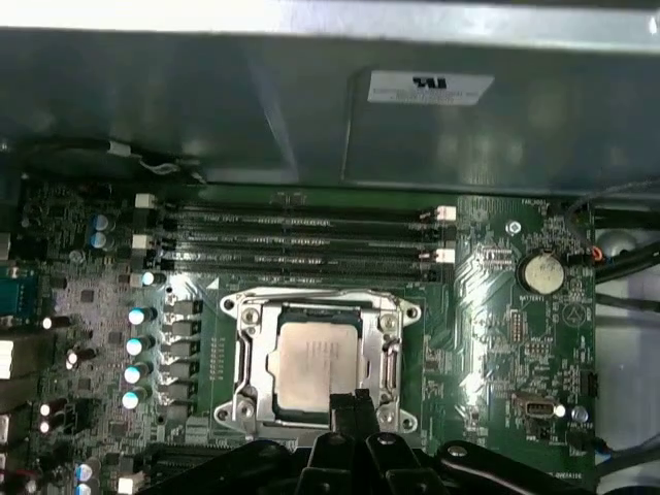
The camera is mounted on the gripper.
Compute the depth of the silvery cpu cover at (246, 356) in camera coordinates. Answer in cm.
Roughly 20.5 centimeters
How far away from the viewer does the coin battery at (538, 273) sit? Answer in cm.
Roughly 20.6 centimeters
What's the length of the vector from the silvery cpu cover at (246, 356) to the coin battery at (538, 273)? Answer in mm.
Roughly 153 millimeters
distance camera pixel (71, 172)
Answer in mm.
Roughly 190 millimeters
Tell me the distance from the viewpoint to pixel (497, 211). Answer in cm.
Roughly 21.5 centimeters
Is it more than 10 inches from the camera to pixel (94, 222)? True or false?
False
